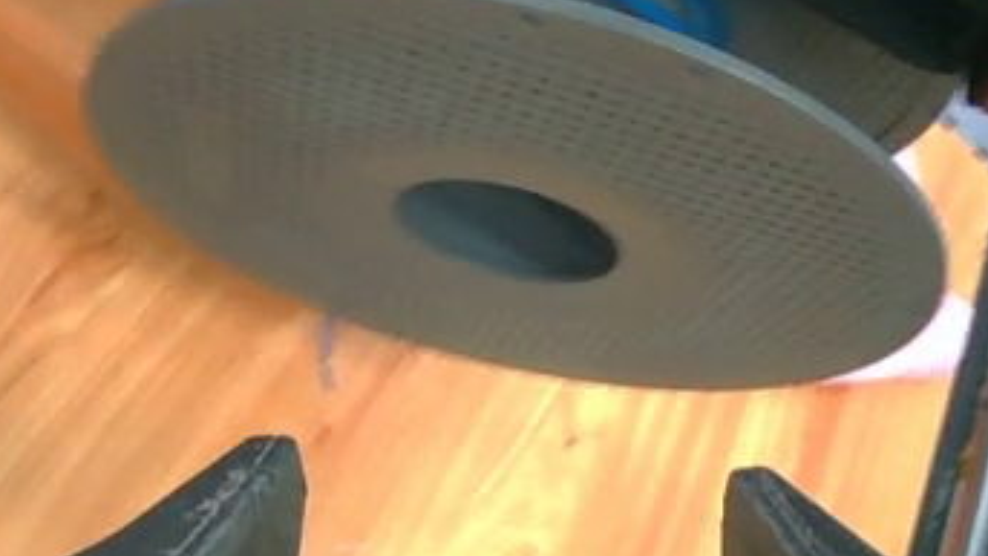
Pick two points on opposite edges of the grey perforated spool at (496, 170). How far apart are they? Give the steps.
True size ~ 18.1 cm
Endpoints: (97, 71), (943, 283)
Size in the image = sqrt((943 - 97)**2 + (283 - 71)**2) = 872 px
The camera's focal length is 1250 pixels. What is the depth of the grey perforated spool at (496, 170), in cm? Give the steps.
Distance = focal length * true size / size in the image = 1250 * 18.1 / 872 = 25.9 cm
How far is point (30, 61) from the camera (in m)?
0.401
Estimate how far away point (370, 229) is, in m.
0.304
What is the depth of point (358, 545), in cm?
43.8
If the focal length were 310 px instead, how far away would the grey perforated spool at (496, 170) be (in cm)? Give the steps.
Distance = focal length * true size / size in the image = 310 * 18.1 / 872 = 6.4 cm
